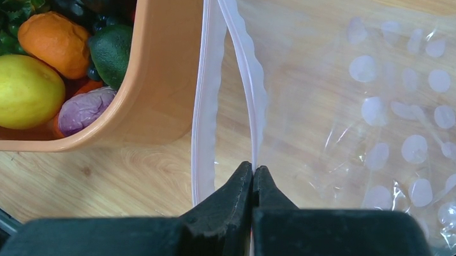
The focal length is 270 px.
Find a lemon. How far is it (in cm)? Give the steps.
Pixel: (30, 83)
Edges: (31, 57), (31, 127)
Apparent size = 127 - 57 = 70 px
True size ≈ 7.4 cm
Distance from the camera = focal length × true size / apparent size = 270 × 7.4 / 70 = 28.5 cm
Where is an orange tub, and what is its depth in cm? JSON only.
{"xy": [147, 118], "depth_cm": 25.0}
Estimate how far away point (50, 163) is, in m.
0.408
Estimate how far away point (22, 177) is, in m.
0.415
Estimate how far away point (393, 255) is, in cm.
3.0
